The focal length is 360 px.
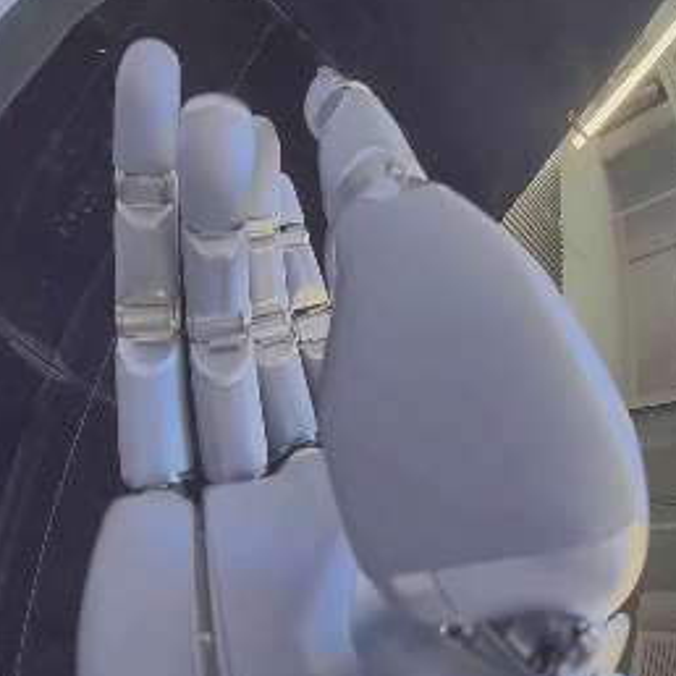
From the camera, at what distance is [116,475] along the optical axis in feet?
2.09

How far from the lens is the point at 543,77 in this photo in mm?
817

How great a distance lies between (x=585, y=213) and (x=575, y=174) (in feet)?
0.75

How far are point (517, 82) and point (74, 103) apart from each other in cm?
115.6

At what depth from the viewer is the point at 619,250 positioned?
86.46 inches

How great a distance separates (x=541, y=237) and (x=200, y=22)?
1.58 m

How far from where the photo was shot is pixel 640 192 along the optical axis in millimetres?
2083

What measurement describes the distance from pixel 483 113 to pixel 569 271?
1115 mm

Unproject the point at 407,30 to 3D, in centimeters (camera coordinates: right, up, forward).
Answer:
(17.5, 65.6, 77.7)

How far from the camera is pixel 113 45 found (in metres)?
0.57

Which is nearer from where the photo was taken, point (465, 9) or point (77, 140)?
point (77, 140)

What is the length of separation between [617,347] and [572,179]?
3.139 ft

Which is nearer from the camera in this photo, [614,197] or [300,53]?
[300,53]

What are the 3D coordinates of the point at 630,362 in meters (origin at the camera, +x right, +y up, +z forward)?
(2.036, -0.260, 1.993)

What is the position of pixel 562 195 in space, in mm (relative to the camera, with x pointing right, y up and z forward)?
(1303, 619, 1710)

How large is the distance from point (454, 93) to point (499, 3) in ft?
0.82

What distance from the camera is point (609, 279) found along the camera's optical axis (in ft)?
6.45

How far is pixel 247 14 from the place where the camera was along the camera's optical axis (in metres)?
0.71

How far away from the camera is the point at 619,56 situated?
2.399ft

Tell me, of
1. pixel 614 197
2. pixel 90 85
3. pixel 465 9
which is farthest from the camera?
pixel 614 197

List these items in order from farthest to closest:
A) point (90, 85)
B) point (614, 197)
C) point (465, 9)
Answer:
point (614, 197), point (465, 9), point (90, 85)

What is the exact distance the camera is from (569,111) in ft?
2.87

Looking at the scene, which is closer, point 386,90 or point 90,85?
point 90,85
